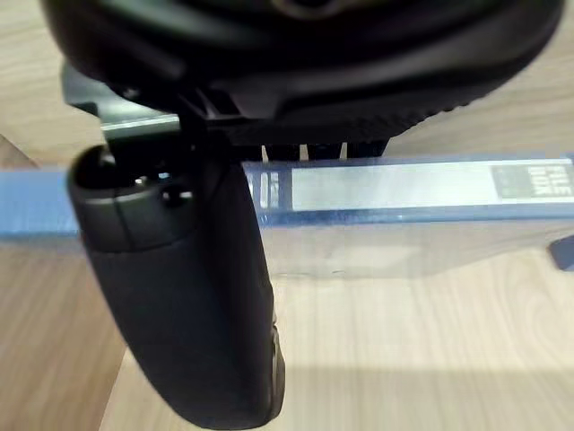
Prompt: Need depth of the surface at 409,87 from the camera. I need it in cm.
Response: approx. 4.8 centimeters

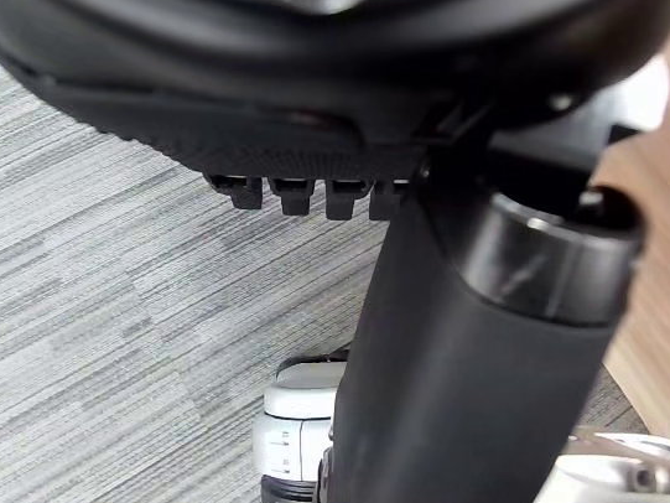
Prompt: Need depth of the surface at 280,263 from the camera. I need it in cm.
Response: approx. 64.6 centimeters

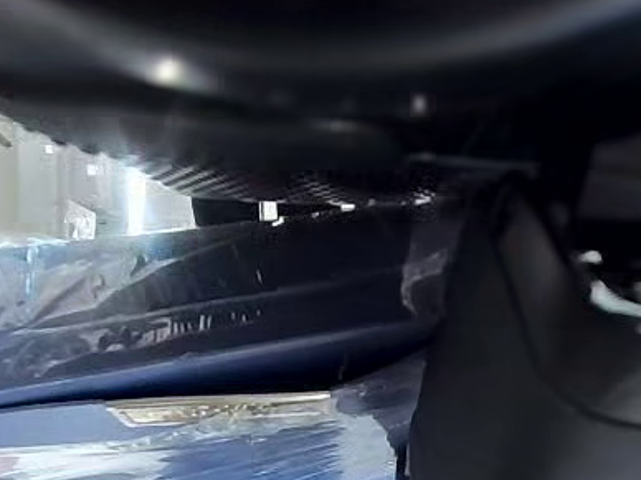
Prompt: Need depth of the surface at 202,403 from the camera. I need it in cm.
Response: approx. 7.8 centimeters

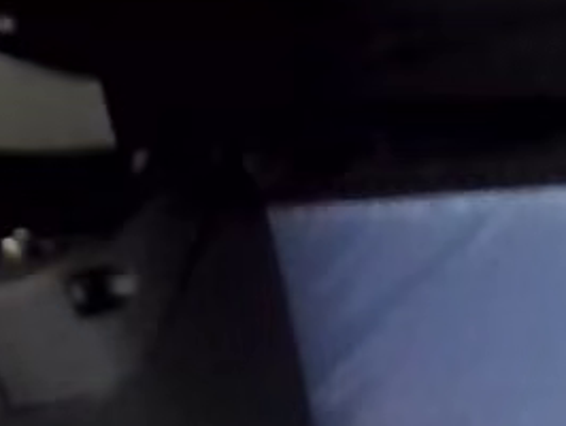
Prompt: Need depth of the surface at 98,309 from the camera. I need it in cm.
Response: approx. 5.0 centimeters

